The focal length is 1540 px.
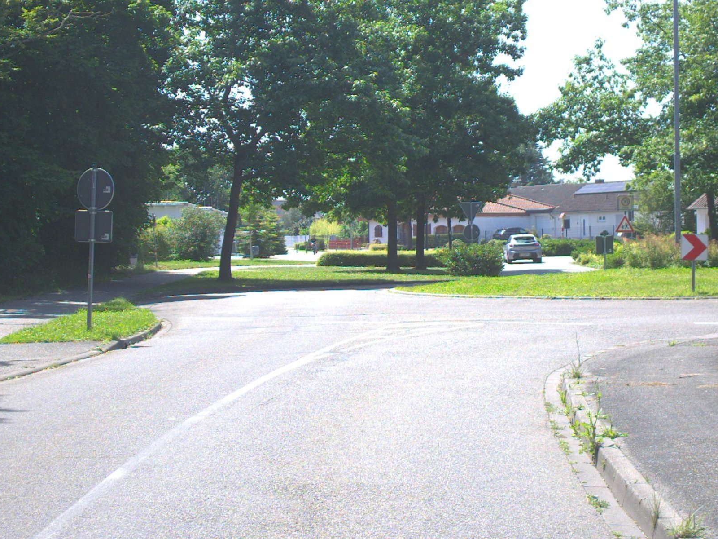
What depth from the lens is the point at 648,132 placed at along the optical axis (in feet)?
191

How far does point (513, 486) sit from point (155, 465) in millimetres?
2430

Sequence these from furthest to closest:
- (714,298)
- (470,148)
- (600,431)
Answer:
(470,148)
(714,298)
(600,431)

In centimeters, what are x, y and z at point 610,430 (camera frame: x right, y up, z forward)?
(182, -116, 1116)

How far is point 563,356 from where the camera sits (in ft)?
62.3

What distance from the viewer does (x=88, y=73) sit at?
37.3 metres

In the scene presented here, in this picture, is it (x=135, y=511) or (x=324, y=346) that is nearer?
(x=135, y=511)

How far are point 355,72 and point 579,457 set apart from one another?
107ft

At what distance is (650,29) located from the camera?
60.0 m

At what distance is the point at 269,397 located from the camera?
1438 centimetres

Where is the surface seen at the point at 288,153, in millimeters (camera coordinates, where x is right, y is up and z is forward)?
(-1929, 3123, 41835)

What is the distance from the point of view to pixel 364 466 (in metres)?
10.3

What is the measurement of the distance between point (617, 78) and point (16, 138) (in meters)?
31.3

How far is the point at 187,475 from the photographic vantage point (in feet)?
32.0

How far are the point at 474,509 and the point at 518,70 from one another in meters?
52.3

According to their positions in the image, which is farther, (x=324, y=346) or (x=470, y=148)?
(x=470, y=148)

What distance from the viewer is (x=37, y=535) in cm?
788

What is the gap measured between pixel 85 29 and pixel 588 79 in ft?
92.3

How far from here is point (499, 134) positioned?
189 ft

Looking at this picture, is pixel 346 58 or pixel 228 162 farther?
pixel 228 162

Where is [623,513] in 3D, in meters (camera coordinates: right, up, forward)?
(1.49, -1.36, 8.66)

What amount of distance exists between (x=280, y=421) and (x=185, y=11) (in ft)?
114

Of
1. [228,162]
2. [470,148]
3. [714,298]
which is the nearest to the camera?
[714,298]
